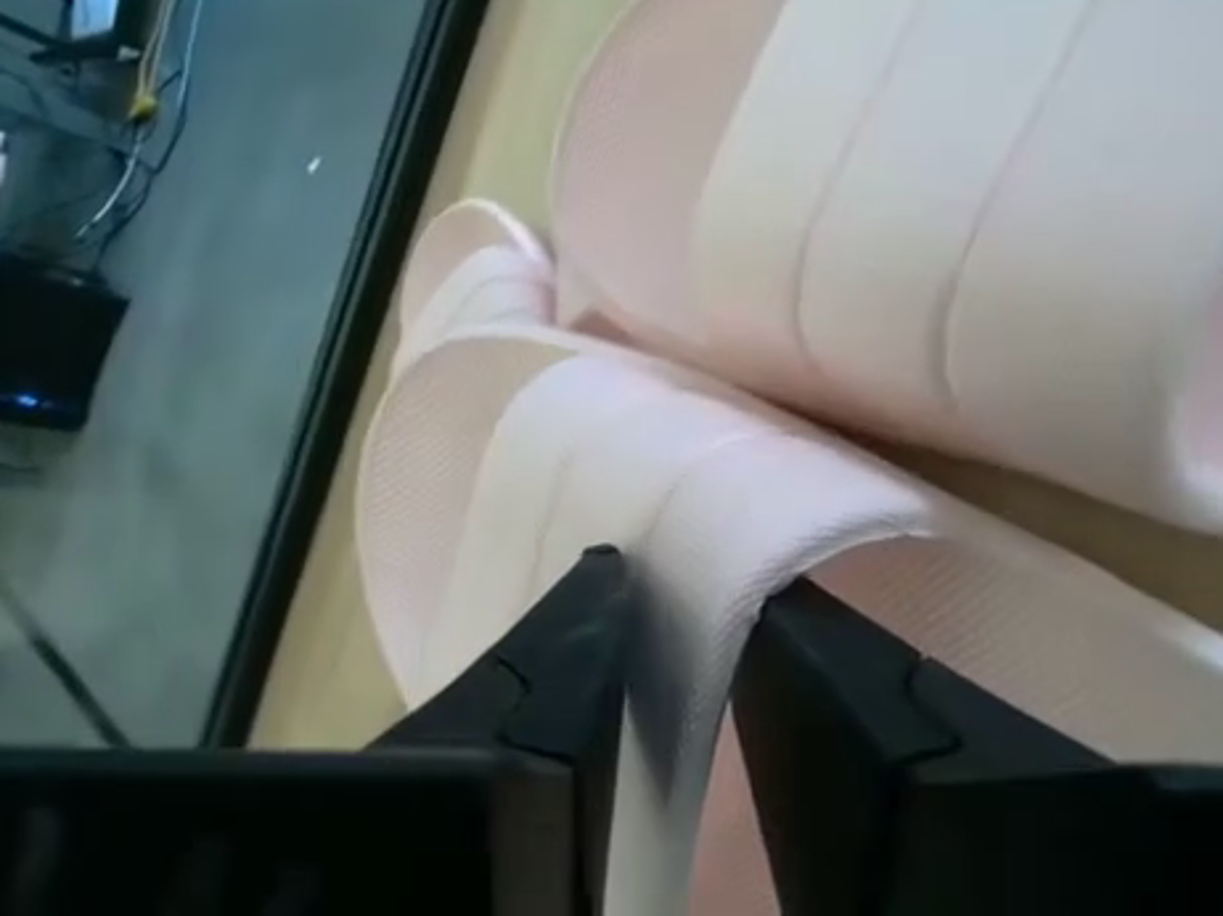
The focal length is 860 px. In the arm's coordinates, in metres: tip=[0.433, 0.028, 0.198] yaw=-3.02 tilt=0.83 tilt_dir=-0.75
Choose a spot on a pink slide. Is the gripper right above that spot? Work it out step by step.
Pink slide: pixel (610, 530)
Where the gripper would land: (669, 597)
Offset right in the picture ≈ -0.008 m
Offset up in the picture ≈ 0.009 m
Picture right, in the arm's axes = (cos(yaw), sin(yaw)) = (cos(-3.02), sin(-3.02)) = (-0.993, -0.121)
Picture up, in the arm's axes = (-sin(yaw), cos(yaw)) = (0.121, -0.993)
Move = offset right * picture right + offset up * picture up = -0.008 * (-0.993, -0.121) + 0.009 * (0.121, -0.993) = (0.009, -0.008) m
Target = tip + move = (0.433, 0.028) + (0.009, -0.008) = (0.442, 0.020) m
Distance to move = sqrt(0.009^2 + (-0.008)^2) = 0.012 m
Lined up (within 0.02 m)? 0.012 < 0.02, so yes
